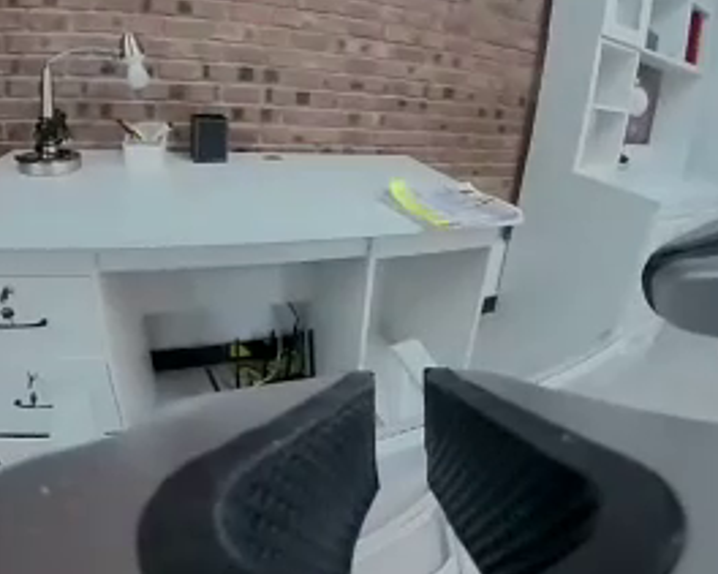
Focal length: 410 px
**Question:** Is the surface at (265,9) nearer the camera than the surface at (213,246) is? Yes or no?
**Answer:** no

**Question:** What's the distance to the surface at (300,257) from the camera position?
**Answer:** 30.6 inches

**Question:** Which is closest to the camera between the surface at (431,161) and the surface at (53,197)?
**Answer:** the surface at (53,197)

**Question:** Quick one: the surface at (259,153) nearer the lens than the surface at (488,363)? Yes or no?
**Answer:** yes

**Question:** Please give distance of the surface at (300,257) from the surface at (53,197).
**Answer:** 19.9 inches

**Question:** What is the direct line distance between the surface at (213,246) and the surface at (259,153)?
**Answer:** 21.8 inches

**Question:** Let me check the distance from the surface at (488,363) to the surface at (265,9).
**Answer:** 57.4 inches

